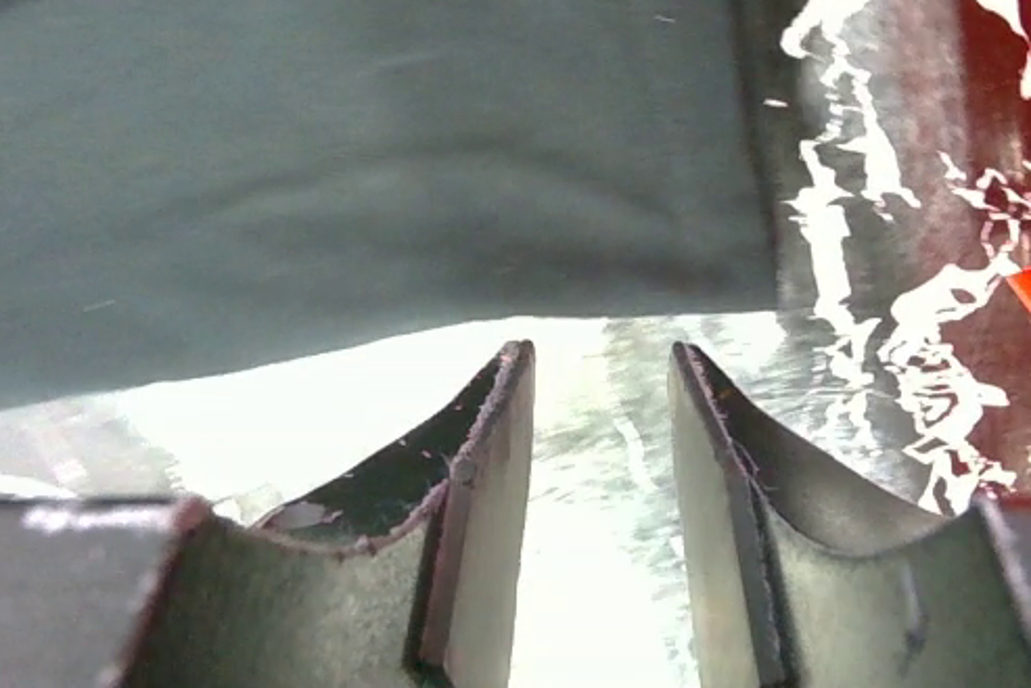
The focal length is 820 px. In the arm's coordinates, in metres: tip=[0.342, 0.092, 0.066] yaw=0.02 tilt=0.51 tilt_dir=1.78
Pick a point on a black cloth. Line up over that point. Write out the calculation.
Black cloth: at (333, 44)
Spot straight below the gripper: (626, 249)
Offset right in the picture ≈ -0.067 m
Offset up in the picture ≈ 0.049 m
Picture right, in the arm's axes = (cos(yaw), sin(yaw)) = (cos(0.02), sin(0.02)) = (1.000, 0.020)
Picture up, in the arm's axes = (-sin(yaw), cos(yaw)) = (-0.020, 1.000)
Move = offset right × picture right + offset up × picture up = -0.067 × (1.000, 0.020) + 0.049 × (-0.020, 1.000) = (-0.068, 0.048) m
Target = tip + move = (0.342, 0.092) + (-0.068, 0.048) = (0.274, 0.140) m
Distance to move = √((-0.068)² + 0.048²) = 0.083 m
Already lined up (within 0.02 m)? 0.083 ≥ 0.02, so no
